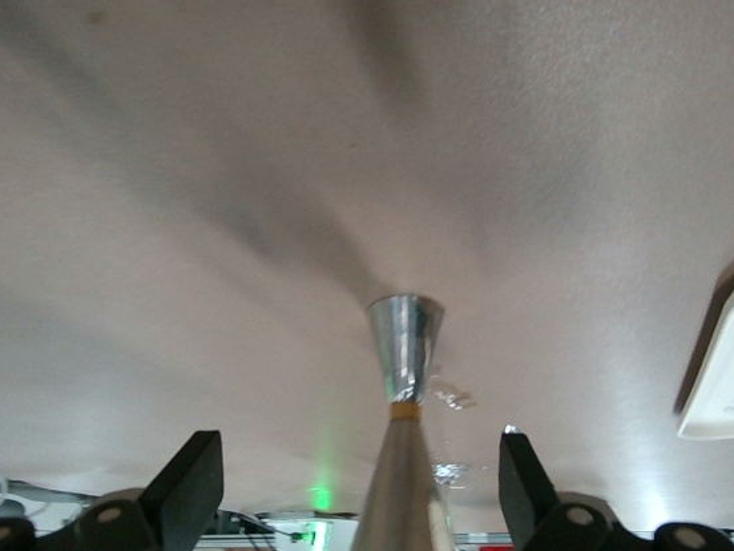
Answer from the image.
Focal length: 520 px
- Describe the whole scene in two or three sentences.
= A shiny silver object shaped like two cones joined at a narrow waist stands upright near the middle, against a pale, smudged surface. Two black gripper fingers reach in from the lower left and lower right. A green glow shows near the bottom, and part of a white object with a dark side is visible at the right edge.
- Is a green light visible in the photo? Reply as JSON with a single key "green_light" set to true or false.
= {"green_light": true}
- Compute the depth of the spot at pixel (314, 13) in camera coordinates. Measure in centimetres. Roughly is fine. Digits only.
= 12
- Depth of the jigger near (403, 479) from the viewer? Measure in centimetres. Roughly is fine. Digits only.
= 21
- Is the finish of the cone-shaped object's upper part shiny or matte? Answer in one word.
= Shiny
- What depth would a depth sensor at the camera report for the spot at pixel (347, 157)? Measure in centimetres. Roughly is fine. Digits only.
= 17
